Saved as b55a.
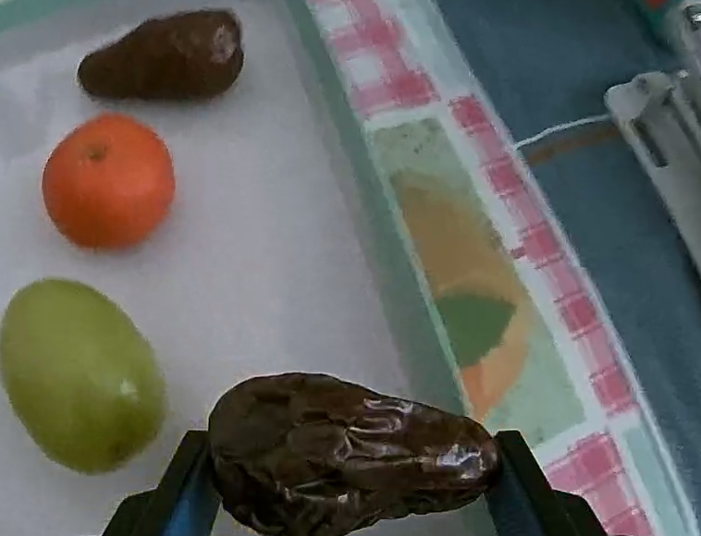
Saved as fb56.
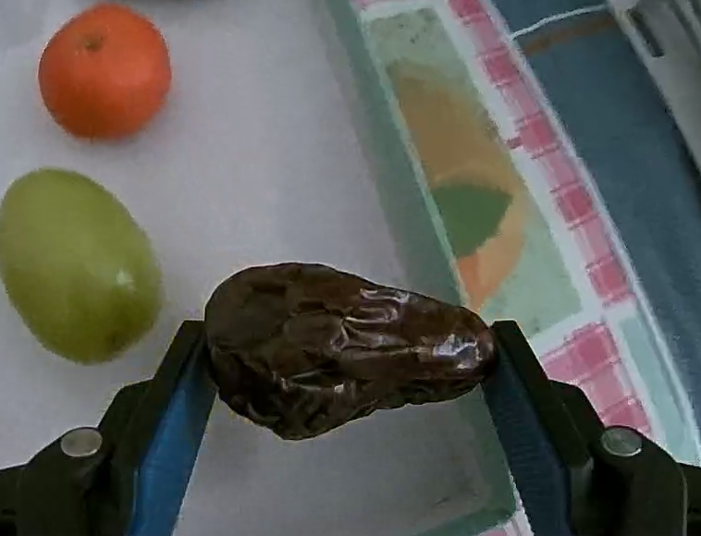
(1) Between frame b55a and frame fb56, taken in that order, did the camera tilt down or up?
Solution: Down.
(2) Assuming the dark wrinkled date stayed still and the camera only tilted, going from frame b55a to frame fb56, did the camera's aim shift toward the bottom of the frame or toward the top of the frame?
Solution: Toward the bottom of the frame.
